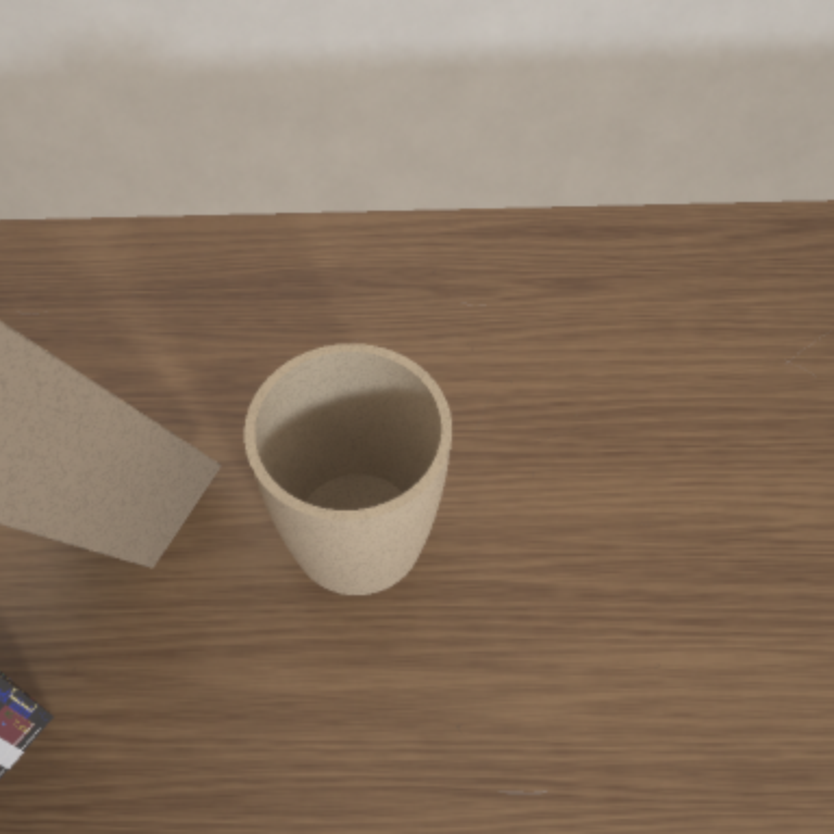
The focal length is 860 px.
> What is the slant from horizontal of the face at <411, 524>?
87 degrees
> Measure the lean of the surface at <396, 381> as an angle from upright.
1 degree
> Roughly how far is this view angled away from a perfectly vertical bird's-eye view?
33 degrees
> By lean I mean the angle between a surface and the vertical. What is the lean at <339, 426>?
6 degrees
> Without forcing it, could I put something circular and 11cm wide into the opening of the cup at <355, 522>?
nope
